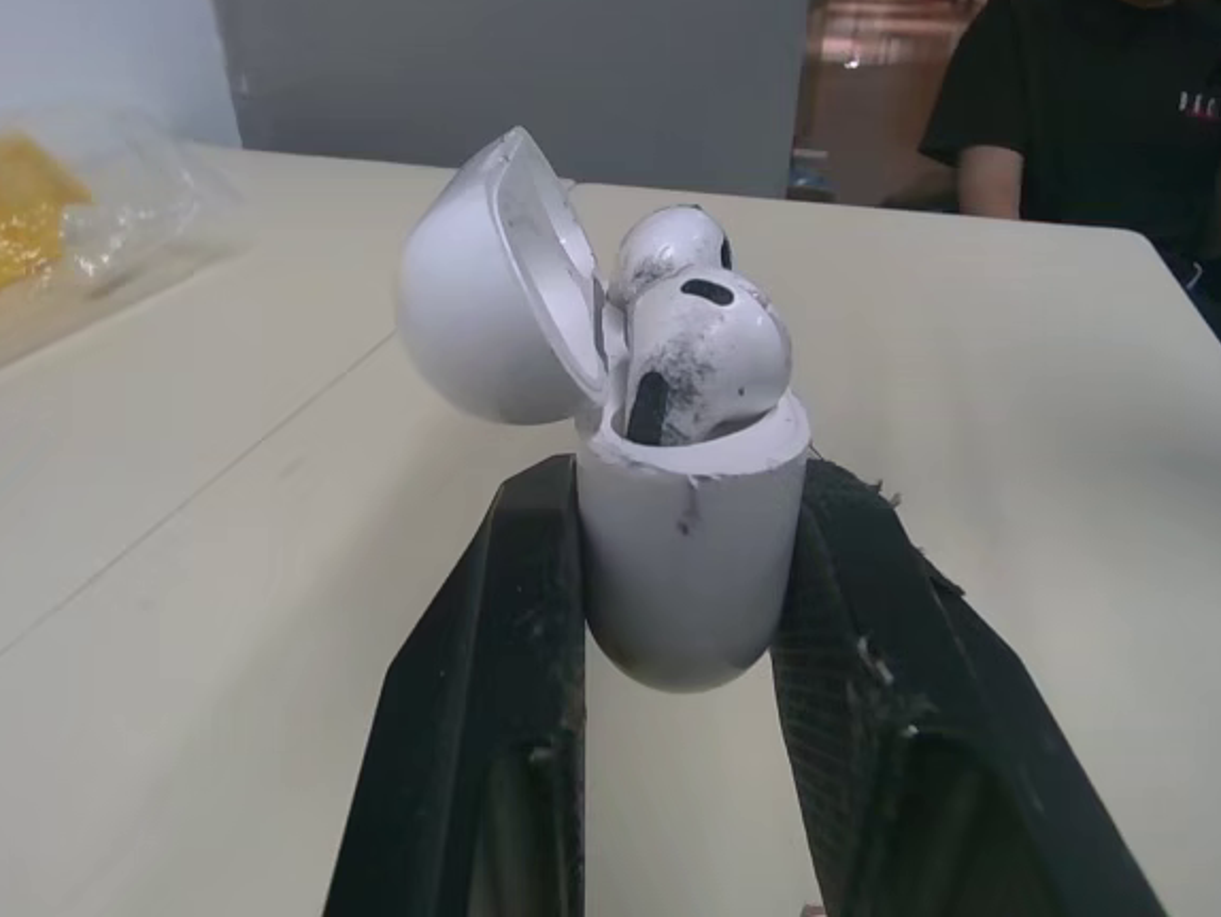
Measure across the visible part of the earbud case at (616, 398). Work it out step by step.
Physical span ≈ 5.0 cm
Edge pixels: (464, 167), (771, 632)
Span in the image = √((771 − 464)² + (632 − 167)²) = 557 px
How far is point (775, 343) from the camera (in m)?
0.070
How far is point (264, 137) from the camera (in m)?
0.802
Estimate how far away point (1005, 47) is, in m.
1.054
